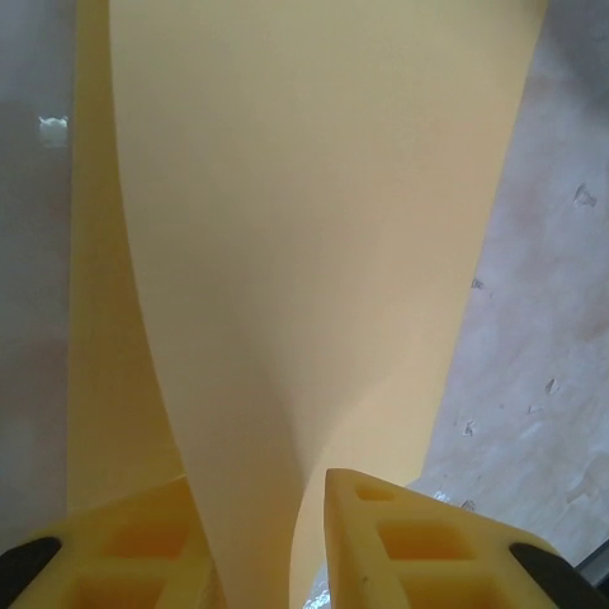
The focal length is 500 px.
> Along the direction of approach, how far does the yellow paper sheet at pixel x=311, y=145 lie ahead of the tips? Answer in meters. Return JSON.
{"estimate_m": 0.024}
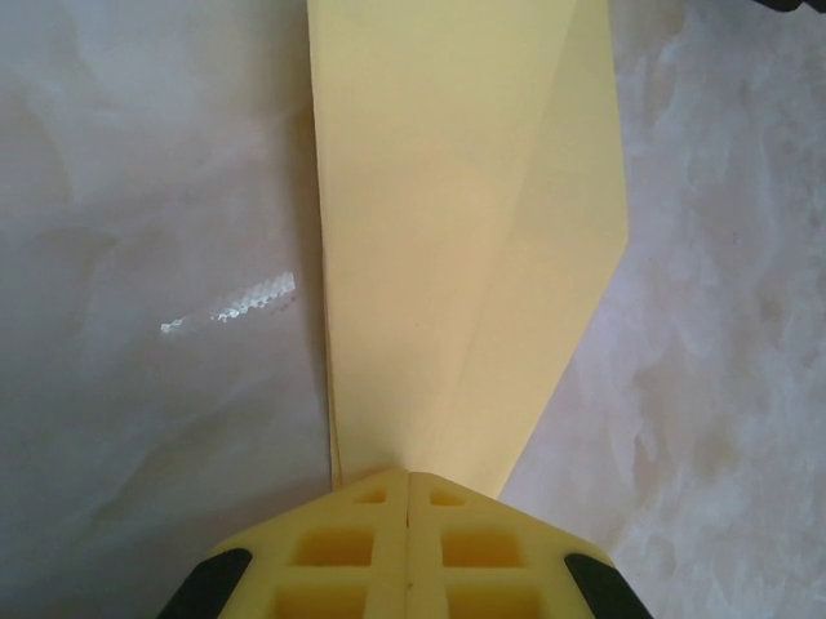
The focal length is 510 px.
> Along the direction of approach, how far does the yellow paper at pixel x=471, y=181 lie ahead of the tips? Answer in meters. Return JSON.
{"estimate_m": 0.039}
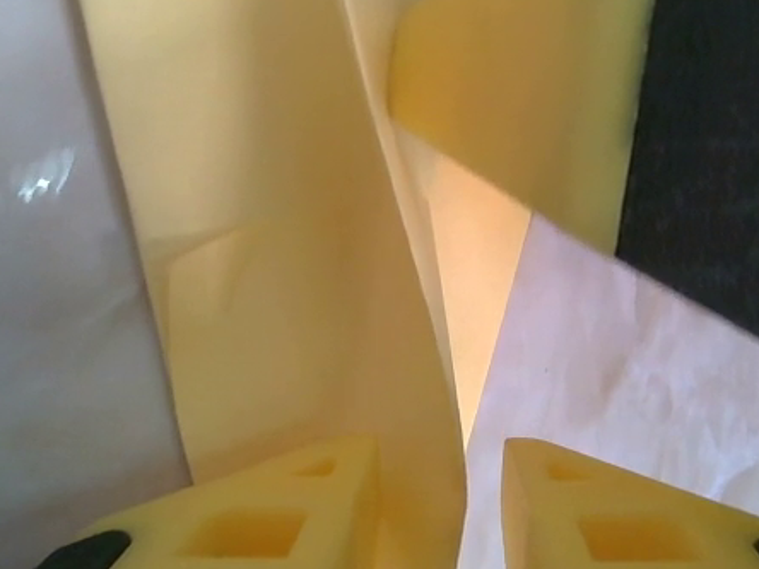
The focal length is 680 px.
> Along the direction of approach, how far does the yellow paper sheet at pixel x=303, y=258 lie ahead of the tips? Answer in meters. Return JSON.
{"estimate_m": 0.015}
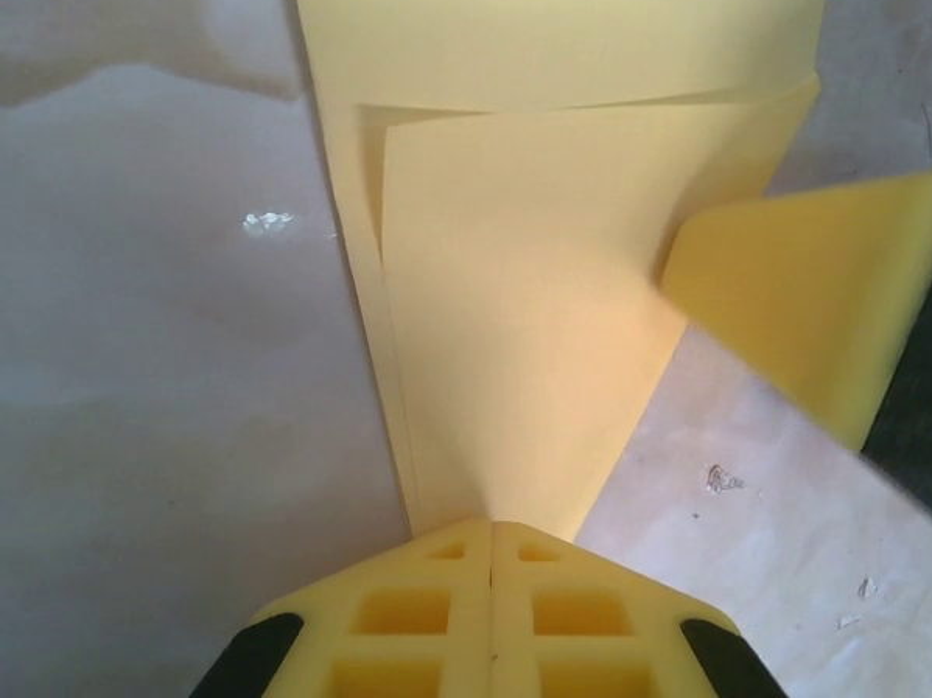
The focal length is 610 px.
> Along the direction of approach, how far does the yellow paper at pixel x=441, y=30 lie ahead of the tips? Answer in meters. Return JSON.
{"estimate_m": 0.016}
